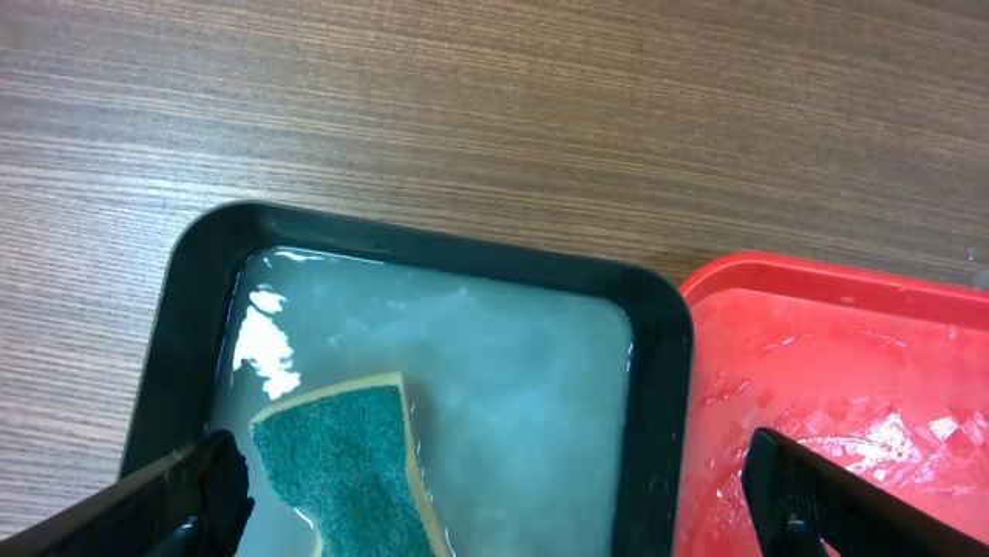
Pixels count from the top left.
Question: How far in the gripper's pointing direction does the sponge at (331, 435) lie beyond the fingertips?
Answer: 63 mm

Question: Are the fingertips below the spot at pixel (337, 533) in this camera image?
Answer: No

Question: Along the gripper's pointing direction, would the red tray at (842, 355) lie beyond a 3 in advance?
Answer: Yes

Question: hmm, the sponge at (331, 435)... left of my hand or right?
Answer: Left

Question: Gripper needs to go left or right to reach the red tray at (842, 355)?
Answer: Right

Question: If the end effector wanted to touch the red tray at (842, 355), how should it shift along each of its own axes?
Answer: 162 mm right, then 61 mm down, then 122 mm forward

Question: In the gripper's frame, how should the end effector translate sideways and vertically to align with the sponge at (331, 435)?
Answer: 57 mm left, then 54 mm down

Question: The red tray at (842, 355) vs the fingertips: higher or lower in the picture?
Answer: Higher

